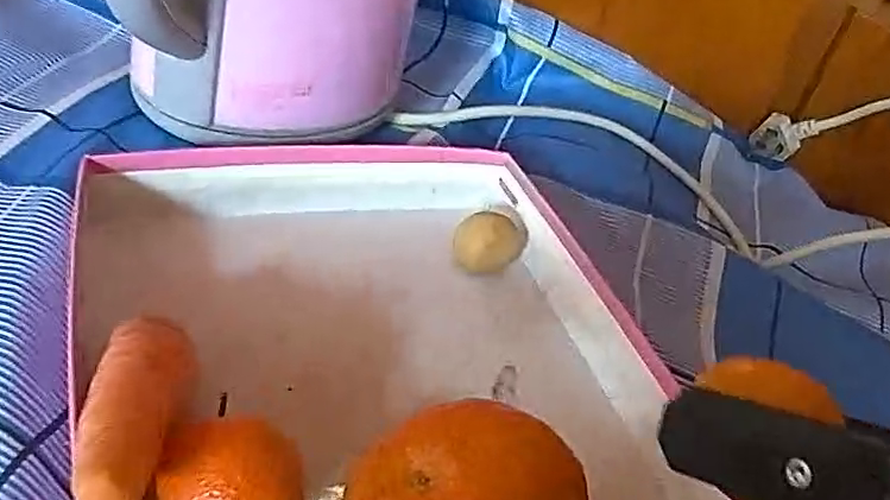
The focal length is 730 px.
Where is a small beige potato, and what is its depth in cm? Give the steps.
Position in the image: (491, 241)
Opposite edges: (452, 243), (525, 243)
Size in pixels = 525 - 452 = 73 px
Actual size: about 3.1 cm
Distance from the camera = focal length * actual size / size in pixels = 730 * 3.1 / 73 = 31.0 cm
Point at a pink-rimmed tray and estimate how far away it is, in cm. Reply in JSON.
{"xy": [372, 209], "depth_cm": 30.7}
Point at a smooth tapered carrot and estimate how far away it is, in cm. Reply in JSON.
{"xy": [134, 417], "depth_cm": 16.6}
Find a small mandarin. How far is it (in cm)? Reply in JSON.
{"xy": [229, 485], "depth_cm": 16.6}
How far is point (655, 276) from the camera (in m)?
0.345
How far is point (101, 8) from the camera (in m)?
0.389
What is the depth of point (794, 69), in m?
0.449
